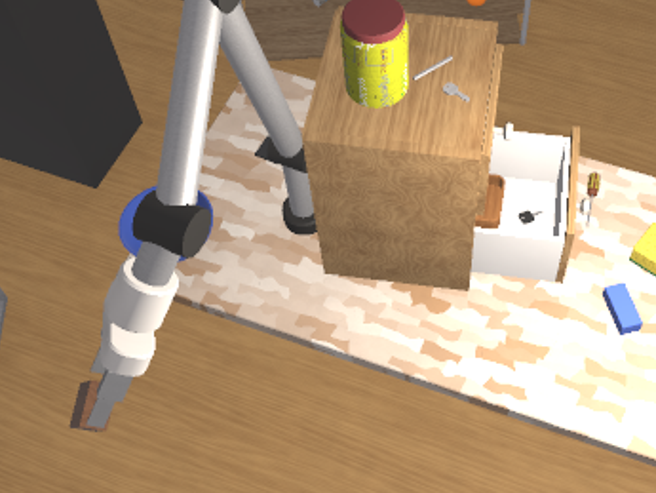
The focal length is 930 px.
### Tell me how far into the scene the jar seen at <375, 50> sits, measured from the camera.
Approximately 3.9ft.

### Tell me how far into the scene the spot at pixel <529, 210> sits, measured from the camera.
Approximately 5.1ft.

### Tell me how far into the scene the block seen at <622, 309> sits, measured from the camera.
Approximately 4.7ft.

### Tell me how far into the scene the spot at pixel <493, 254> sits, measured from the camera.
Approximately 4.8ft.

### Tell me how far into the scene the spot at pixel <115, 256> sits, measured from the camera.
Approximately 8.8ft.

### Tell me how far into the scene the spot at pixel <578, 204> sits, measured from the camera.
Approximately 4.8ft.

### Distance from the spot at pixel <529, 210> to the jar seen at <375, 50>?
Approximately 1.7ft.

### Which is further off, the spot at pixel <187, 12> or the spot at pixel <457, 69>?
The spot at pixel <457, 69>.

